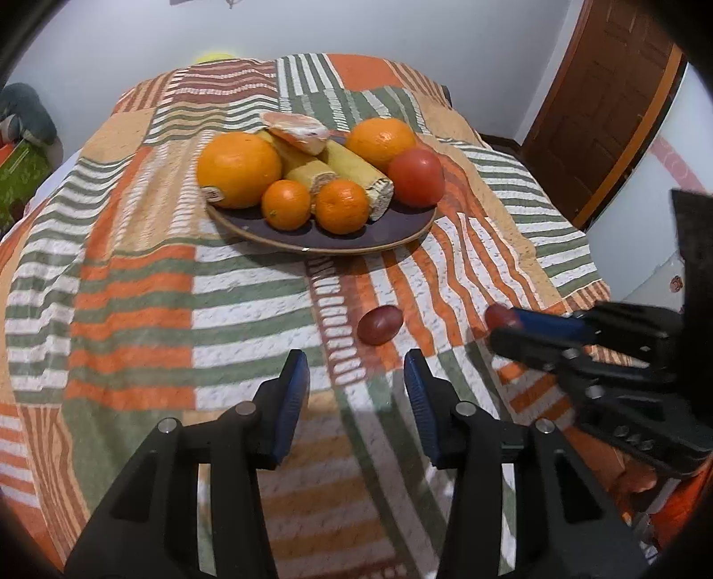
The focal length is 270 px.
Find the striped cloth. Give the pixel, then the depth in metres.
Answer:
[134,290], 0.138 metres

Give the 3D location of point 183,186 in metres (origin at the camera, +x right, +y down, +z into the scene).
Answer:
(-0.153, -0.088, 0.194)

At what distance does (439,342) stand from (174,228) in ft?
0.66

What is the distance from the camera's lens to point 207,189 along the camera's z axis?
0.490 feet

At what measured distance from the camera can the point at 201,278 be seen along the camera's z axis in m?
0.16

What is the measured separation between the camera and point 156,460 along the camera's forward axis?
49mm

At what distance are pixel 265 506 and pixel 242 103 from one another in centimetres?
44.2

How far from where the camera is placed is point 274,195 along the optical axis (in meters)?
0.16

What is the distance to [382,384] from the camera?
0.14 m

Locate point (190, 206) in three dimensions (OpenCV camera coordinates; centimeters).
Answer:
(-13.2, -6.3, 18.1)

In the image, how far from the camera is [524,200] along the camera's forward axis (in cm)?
28.2

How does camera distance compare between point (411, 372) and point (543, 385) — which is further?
point (543, 385)

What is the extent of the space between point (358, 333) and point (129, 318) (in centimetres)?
14.8

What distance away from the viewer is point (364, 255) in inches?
7.46

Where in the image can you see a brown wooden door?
(611, 112)

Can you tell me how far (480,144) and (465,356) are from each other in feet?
1.31

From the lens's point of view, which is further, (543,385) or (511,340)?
(543,385)

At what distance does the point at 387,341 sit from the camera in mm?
158

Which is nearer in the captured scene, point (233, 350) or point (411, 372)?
point (411, 372)

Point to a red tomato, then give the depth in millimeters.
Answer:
[417, 176], 194 millimeters

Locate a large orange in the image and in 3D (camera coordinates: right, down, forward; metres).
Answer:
[239, 169], at (-0.074, -0.074, 0.149)

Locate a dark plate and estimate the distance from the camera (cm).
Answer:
(357,236), 18.8 cm
